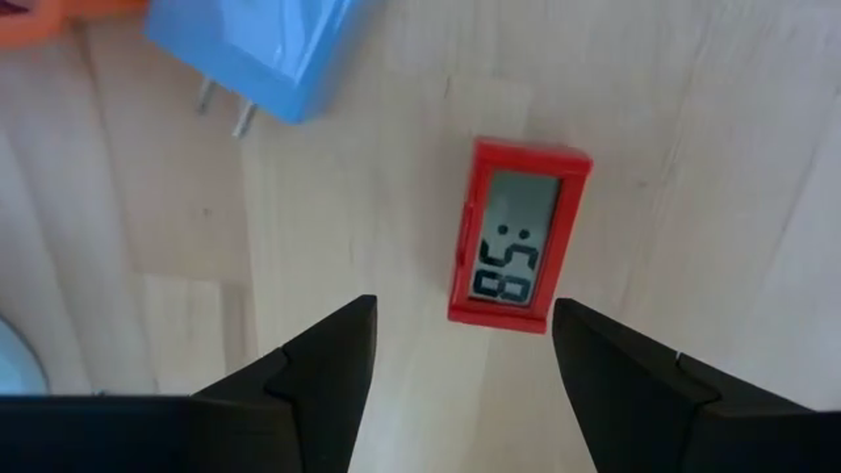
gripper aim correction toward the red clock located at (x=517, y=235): 20mm right / 10mm up
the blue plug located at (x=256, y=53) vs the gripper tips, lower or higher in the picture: higher
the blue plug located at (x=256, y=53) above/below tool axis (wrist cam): 64mm up
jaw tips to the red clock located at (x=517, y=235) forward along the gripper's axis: 34mm
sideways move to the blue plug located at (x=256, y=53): 53mm left
